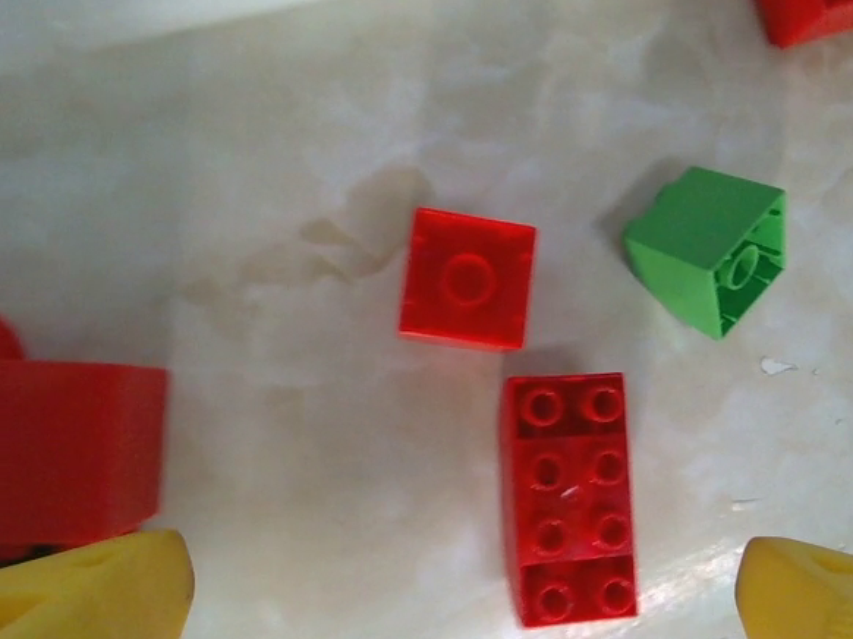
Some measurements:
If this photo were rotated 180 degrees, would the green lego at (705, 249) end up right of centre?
no

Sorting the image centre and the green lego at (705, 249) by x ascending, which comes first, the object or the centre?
the centre

